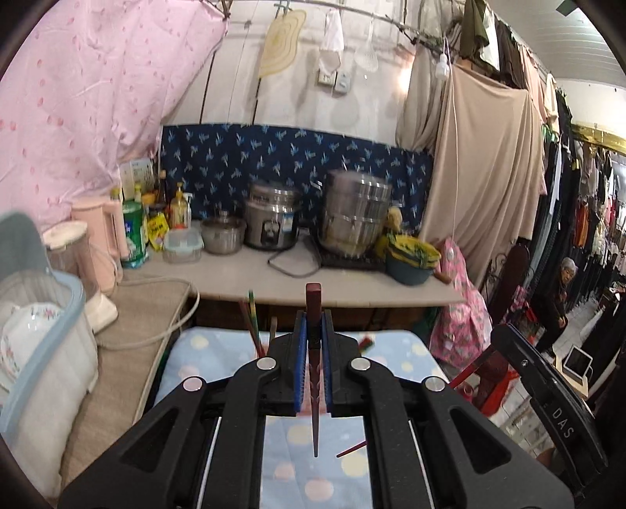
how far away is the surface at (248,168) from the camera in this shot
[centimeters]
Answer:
It's roughly 109.3 cm from the lens.
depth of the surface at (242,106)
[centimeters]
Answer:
Approximately 104.1 cm.
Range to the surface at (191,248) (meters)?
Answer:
The camera is 0.758 m from the surface at (191,248).
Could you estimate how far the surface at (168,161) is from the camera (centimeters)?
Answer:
100.3 cm or so.
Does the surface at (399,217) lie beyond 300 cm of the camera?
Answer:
No
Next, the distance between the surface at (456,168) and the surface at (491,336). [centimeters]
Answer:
Close to 125.5 cm.
